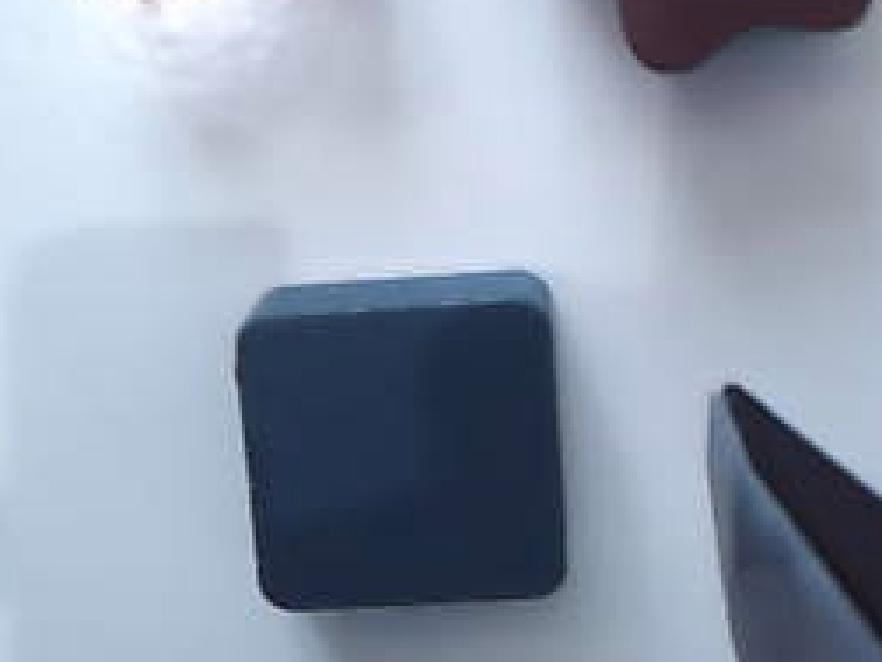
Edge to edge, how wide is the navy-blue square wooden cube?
About 1.3 inches
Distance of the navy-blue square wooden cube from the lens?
About 6.6 inches
